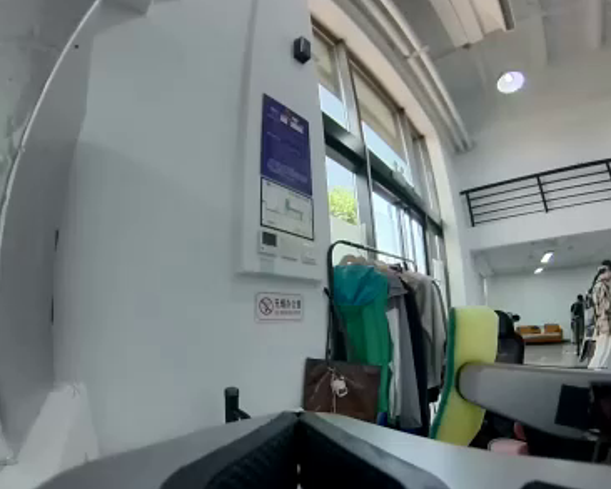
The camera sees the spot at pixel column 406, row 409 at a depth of 955 millimetres.
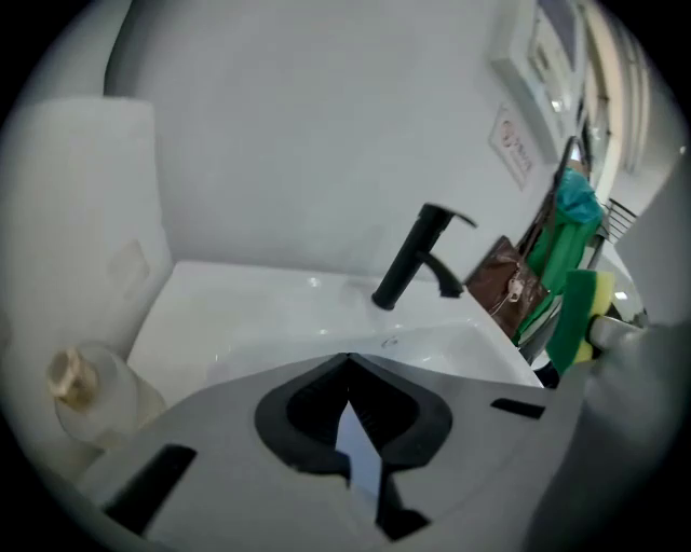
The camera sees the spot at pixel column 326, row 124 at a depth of 181 millimetres.
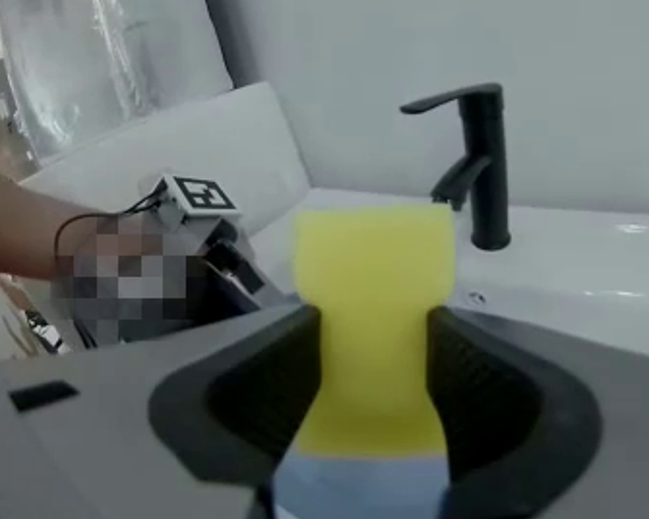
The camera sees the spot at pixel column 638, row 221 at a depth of 216 millimetres.
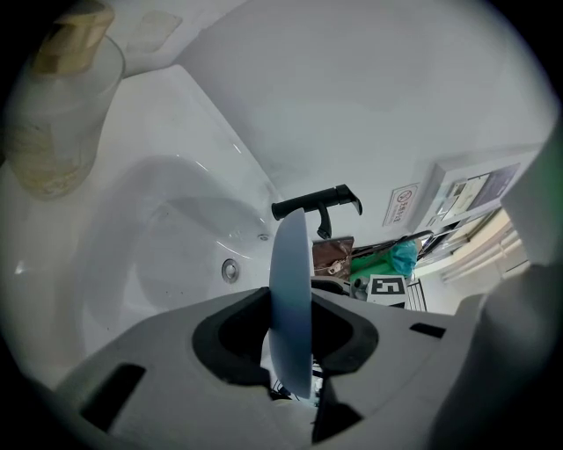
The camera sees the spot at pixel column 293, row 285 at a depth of 90 millimetres.
